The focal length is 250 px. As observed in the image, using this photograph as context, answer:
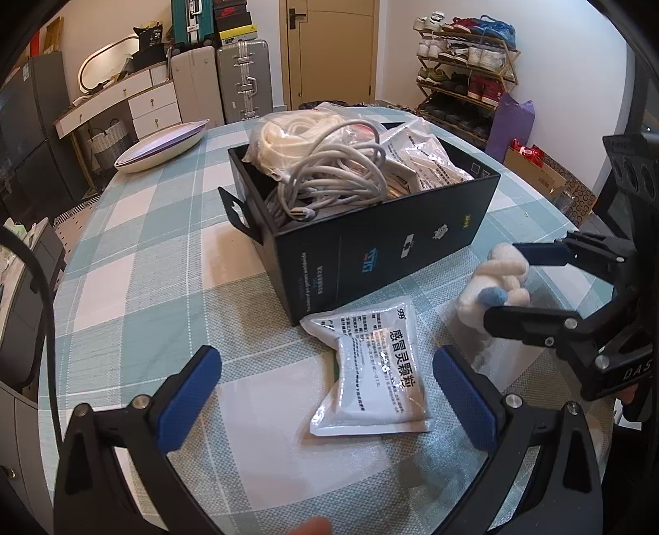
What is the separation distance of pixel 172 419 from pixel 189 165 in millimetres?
370

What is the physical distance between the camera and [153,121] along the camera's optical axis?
1169mm

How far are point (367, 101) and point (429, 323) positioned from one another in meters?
2.696

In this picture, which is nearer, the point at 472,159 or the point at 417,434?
the point at 417,434

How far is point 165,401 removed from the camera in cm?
6.3

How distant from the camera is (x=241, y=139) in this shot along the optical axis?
37.7 centimetres

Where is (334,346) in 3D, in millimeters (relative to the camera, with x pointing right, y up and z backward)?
(3, -40, -135)

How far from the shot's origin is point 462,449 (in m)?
0.100

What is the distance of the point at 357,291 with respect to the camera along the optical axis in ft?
0.523

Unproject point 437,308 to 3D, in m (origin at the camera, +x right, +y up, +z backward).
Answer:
(0.075, -0.024, -0.162)

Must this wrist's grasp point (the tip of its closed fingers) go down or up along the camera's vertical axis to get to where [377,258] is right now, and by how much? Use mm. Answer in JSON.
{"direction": "up", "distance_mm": 44}

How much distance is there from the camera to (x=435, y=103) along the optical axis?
1.341m

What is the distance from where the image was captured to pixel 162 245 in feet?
0.666

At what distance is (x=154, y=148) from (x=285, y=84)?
6.831 ft

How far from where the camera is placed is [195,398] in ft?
0.258

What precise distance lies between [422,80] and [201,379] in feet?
6.136

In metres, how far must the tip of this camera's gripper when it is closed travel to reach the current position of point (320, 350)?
0.017

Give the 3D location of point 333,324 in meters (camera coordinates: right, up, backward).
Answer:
(0.003, -0.029, -0.142)

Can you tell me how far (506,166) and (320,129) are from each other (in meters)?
1.279

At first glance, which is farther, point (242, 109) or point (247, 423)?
point (242, 109)

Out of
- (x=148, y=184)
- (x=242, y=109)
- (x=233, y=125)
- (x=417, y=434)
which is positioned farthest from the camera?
(x=242, y=109)

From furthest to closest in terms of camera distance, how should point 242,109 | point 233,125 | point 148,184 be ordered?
point 242,109, point 233,125, point 148,184

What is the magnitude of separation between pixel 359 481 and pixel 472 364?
9.7 centimetres

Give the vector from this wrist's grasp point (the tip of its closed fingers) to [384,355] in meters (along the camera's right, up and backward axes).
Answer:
(0.032, -0.011, -0.004)

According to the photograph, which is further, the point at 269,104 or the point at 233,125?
the point at 269,104

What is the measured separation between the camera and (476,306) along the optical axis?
12.0cm

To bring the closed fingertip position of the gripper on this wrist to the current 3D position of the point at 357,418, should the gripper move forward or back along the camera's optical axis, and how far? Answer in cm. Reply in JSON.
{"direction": "back", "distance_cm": 2.9}
